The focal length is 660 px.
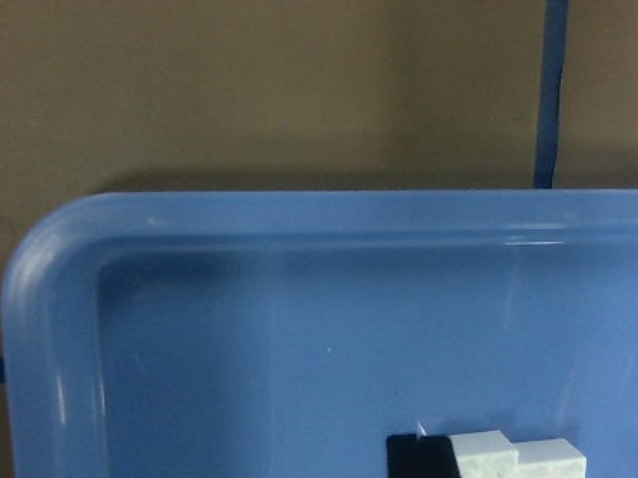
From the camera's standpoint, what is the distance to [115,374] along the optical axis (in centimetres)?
27.7

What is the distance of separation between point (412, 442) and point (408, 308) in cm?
14.6

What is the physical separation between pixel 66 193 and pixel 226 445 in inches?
4.92

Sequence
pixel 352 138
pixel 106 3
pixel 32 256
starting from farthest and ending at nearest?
pixel 352 138 > pixel 106 3 > pixel 32 256

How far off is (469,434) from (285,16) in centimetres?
20.0

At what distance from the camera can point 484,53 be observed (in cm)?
28.2

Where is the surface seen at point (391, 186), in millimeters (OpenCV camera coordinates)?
(31, -23, 286)

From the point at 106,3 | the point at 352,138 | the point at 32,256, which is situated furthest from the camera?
the point at 352,138

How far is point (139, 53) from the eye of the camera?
0.859ft

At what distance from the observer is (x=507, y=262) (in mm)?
299

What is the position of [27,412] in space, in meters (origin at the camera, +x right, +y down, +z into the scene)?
(-0.101, 0.061, 0.239)

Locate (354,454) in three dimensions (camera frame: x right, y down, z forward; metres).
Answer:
(0.016, 0.098, 0.303)

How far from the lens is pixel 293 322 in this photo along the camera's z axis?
11.32 inches

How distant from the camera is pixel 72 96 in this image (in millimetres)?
261

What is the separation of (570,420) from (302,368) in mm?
137

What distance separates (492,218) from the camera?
264 millimetres

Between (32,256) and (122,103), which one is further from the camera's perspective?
(122,103)

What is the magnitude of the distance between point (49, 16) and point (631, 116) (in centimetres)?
24.9

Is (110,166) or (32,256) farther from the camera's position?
(110,166)

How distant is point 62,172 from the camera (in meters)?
0.27

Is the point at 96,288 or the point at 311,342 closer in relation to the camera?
the point at 96,288

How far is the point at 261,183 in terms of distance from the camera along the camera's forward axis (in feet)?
0.91

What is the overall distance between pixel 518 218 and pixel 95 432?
0.19 meters
